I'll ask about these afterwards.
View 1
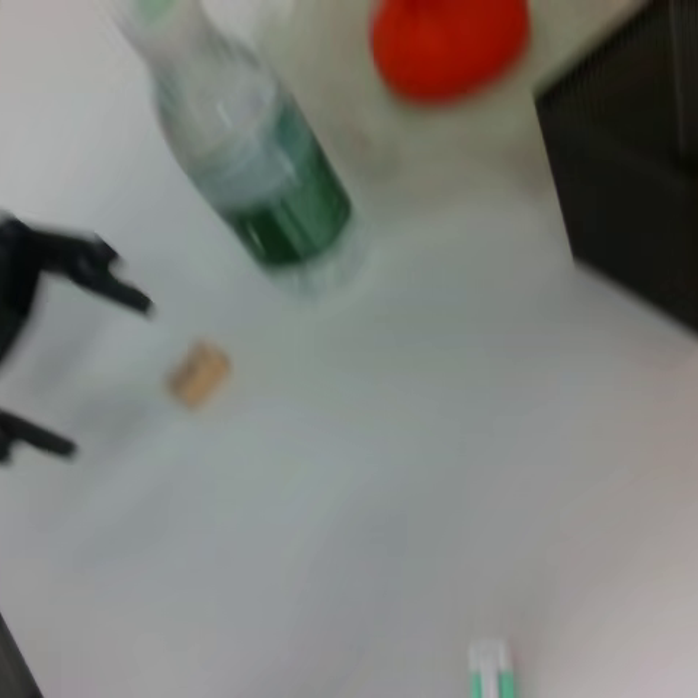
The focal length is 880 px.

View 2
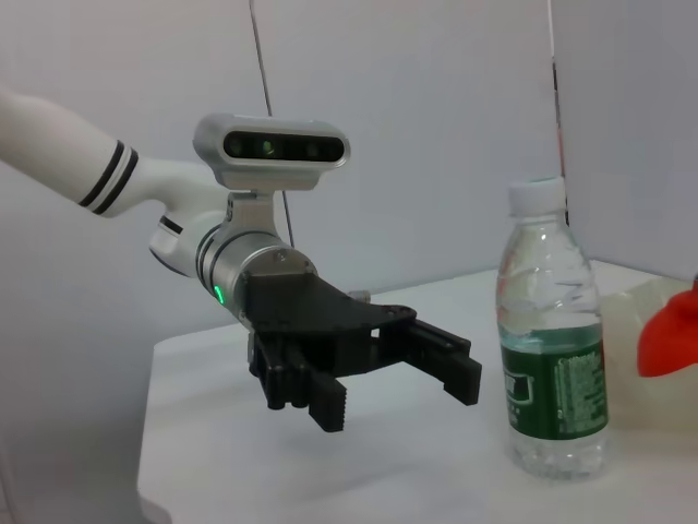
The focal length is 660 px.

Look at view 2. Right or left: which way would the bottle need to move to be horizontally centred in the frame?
Left.

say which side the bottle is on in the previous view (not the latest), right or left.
Left.

